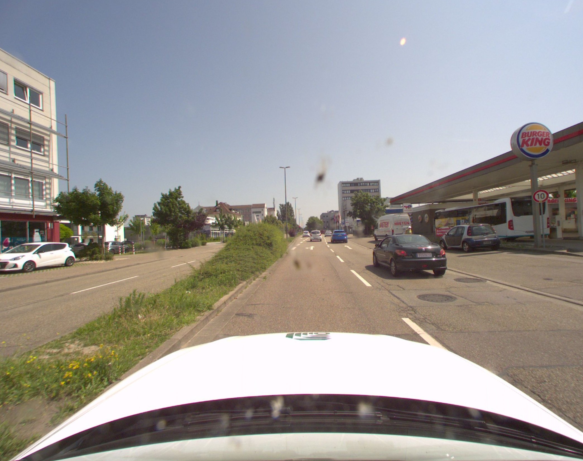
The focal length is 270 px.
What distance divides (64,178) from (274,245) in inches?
763

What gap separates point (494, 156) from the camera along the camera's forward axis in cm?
1780

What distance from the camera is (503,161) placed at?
17006 millimetres

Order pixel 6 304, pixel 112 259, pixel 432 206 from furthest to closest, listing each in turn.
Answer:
pixel 432 206, pixel 112 259, pixel 6 304

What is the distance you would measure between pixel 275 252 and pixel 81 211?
14.6 metres

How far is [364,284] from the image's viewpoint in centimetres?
747

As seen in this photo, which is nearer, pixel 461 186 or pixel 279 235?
pixel 279 235

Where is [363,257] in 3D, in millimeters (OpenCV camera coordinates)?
(4038, 1466, 14895)

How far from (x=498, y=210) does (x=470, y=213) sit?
17.0 feet

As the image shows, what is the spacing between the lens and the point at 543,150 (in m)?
12.7

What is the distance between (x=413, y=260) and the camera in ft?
25.3

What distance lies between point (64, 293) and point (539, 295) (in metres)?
12.8

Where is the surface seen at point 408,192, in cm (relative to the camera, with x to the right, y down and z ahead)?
(1482, -472, 3335)

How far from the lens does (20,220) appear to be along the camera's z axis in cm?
1975

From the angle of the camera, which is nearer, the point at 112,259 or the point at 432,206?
the point at 112,259

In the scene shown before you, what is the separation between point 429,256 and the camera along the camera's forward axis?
708cm

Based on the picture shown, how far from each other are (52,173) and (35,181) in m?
1.18

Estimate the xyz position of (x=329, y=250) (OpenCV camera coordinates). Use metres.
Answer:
(2.96, 1.50, 20.48)

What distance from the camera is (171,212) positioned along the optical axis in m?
29.9

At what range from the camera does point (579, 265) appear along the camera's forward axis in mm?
8018

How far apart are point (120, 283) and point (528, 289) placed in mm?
12325

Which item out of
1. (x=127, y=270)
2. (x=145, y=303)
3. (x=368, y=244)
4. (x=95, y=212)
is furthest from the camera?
(x=368, y=244)

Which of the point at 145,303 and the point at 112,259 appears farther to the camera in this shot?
the point at 112,259
